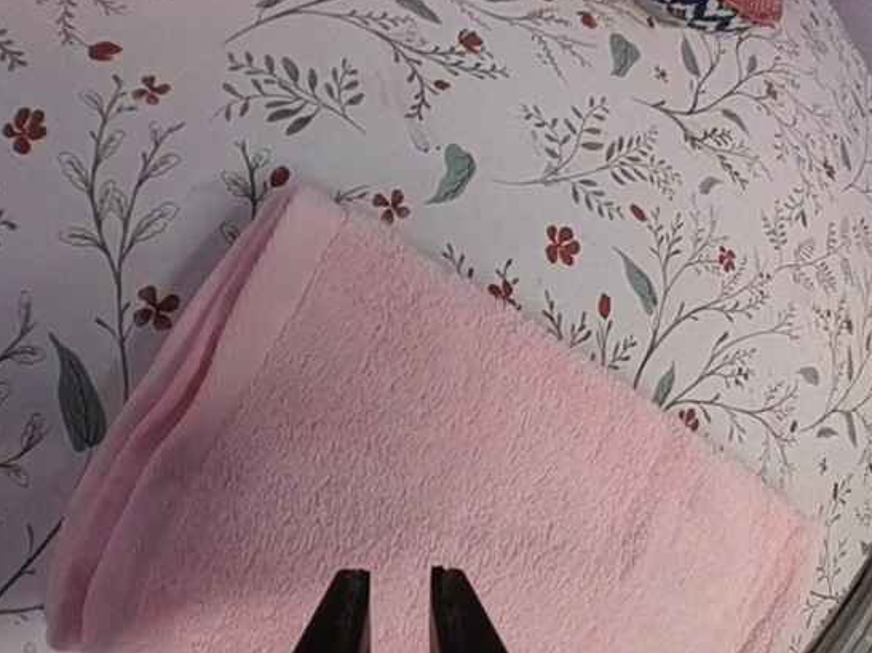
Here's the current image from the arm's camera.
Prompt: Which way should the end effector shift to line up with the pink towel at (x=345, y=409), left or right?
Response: Should be left.

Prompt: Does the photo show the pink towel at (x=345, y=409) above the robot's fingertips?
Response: Yes.

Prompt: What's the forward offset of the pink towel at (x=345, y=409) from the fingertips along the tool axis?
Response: Still 0.064 m.

